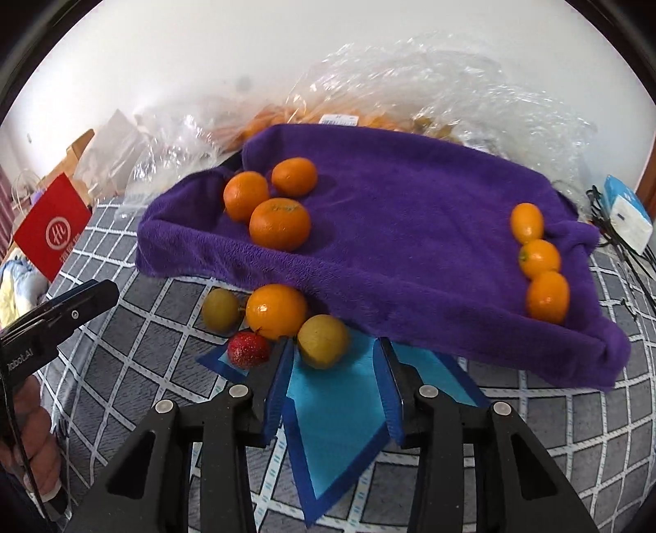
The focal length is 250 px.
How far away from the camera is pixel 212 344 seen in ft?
0.449

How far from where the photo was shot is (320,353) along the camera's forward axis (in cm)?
11.4

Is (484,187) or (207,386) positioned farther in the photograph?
(484,187)

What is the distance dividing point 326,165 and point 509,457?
10.77 inches

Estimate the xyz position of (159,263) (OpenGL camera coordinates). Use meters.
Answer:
(-0.135, 0.012, -0.164)

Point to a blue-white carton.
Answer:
(627, 213)

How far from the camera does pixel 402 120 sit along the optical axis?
281 millimetres

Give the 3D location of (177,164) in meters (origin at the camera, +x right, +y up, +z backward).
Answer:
(-0.201, 0.148, -0.257)

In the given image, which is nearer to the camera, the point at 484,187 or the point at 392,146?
the point at 484,187

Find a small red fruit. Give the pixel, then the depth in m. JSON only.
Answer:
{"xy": [248, 349], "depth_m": 0.118}

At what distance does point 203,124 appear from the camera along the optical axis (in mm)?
263

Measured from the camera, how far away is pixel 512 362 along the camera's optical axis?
0.361 feet

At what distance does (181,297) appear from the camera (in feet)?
0.526

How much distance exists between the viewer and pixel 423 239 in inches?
6.90

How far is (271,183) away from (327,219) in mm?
71

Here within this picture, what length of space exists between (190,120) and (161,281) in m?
0.255

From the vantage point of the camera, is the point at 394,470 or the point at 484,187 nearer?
the point at 394,470

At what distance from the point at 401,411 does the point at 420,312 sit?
0.052 metres

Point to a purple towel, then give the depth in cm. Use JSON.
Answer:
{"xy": [410, 230], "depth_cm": 18.2}

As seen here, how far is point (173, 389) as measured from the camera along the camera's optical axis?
0.118 meters
